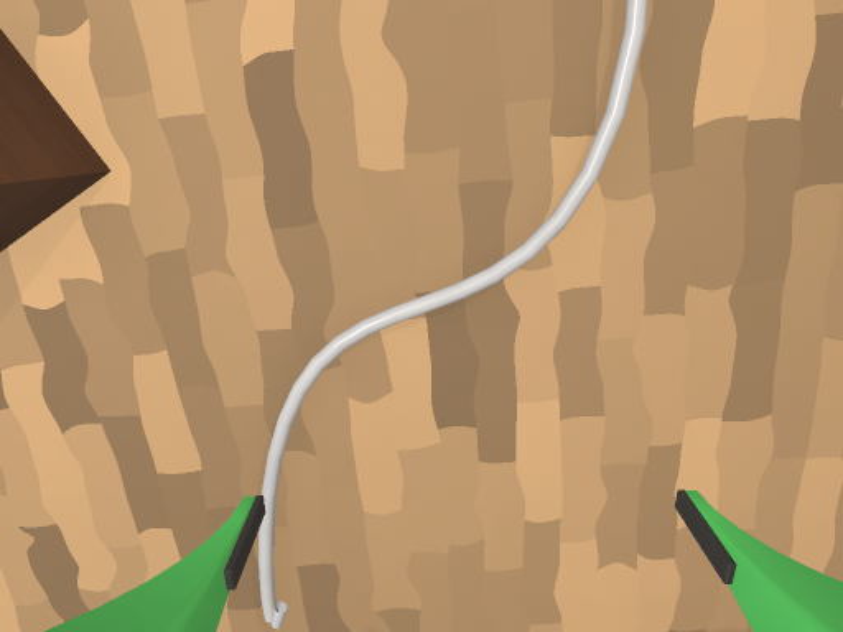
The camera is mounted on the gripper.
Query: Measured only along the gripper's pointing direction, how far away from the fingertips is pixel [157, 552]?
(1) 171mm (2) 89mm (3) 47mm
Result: (2)
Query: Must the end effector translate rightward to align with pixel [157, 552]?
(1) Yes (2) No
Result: (2)
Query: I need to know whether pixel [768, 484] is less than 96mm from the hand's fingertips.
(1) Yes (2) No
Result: (2)
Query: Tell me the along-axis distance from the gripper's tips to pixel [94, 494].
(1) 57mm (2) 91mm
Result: (2)
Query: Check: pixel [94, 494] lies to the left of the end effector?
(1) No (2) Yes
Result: (2)
